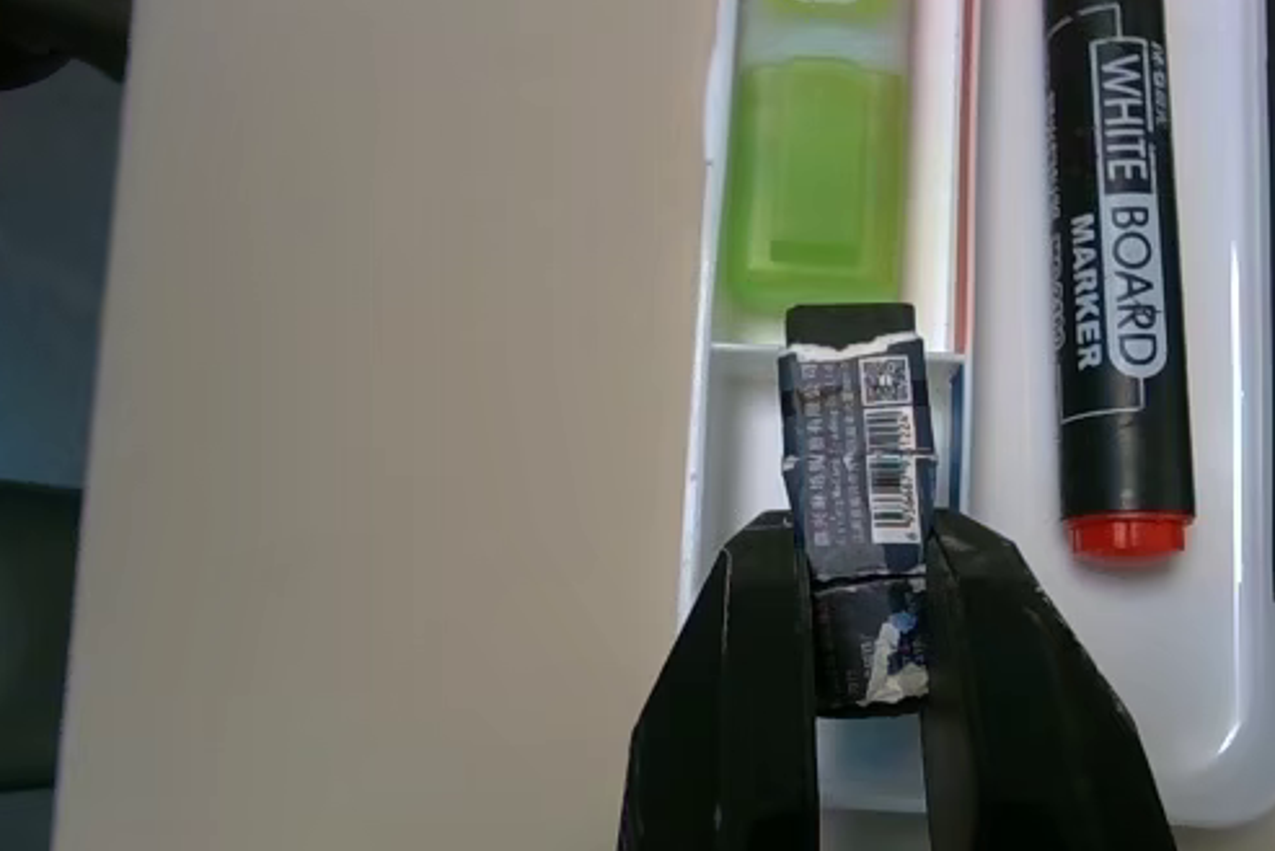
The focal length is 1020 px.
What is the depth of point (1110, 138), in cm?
14.5
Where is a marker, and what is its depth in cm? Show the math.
Position in the image: (1118, 309)
Opposite edges: (1052, 215), (1176, 211)
Apparent size = sqrt((1176 - 1052)**2 + (215 - 211)**2) = 124 px
Real size ~ 1.7 cm
Distance = focal length * real size / apparent size = 1020 * 1.7 / 124 = 14.0 cm
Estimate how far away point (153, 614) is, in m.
0.149
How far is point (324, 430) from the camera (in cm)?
15.3
